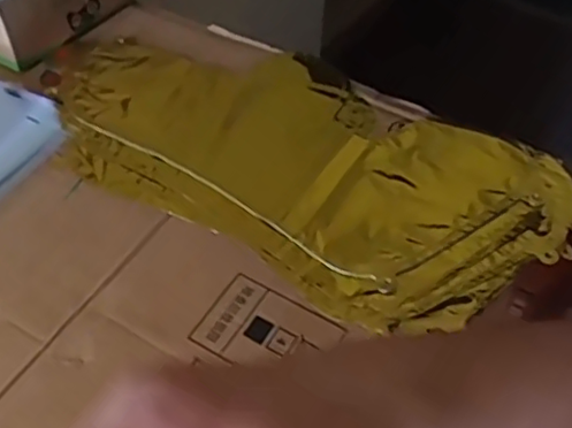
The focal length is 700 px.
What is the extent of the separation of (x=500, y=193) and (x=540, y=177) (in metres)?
0.046

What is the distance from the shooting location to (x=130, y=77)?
25.83 inches

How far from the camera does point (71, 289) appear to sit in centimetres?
49.9

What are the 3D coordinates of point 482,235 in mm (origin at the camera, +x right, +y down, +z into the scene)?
(157, 17, 559)

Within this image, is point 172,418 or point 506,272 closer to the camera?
point 172,418

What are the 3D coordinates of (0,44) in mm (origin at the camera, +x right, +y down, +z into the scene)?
(-262, -155, 651)

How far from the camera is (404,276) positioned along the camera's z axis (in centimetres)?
53.7

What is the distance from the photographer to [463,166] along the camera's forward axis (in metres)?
0.603

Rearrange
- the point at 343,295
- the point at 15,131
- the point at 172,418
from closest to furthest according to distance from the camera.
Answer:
the point at 172,418
the point at 343,295
the point at 15,131

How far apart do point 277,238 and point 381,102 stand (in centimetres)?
19.6

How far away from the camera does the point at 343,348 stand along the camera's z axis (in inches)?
11.14

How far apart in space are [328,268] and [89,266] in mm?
177

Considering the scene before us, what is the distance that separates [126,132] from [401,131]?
244 mm

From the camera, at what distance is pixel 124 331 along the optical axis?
480 millimetres

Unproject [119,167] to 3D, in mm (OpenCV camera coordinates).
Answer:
(-139, -38, 588)

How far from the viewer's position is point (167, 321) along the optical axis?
0.488 m

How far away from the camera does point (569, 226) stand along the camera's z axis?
0.582 meters

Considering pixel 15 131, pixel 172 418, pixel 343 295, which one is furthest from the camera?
pixel 15 131

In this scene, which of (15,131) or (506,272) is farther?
(15,131)

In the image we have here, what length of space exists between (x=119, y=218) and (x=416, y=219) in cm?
23.5

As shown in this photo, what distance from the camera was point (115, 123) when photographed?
0.624m

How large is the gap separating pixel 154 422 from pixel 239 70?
0.527 metres
